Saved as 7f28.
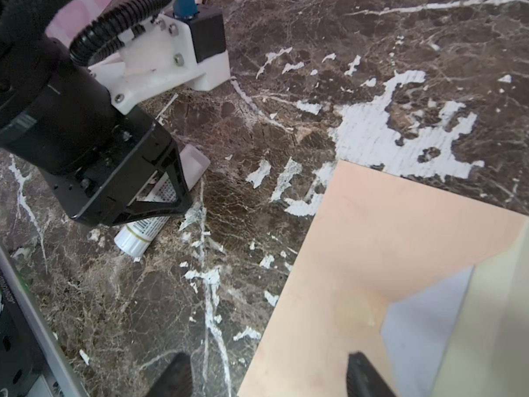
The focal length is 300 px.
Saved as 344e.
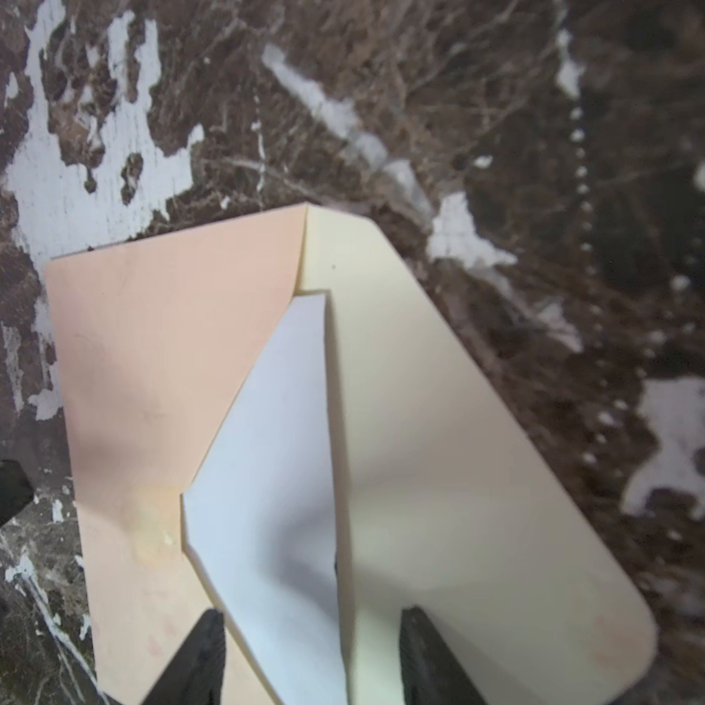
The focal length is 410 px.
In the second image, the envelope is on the left.
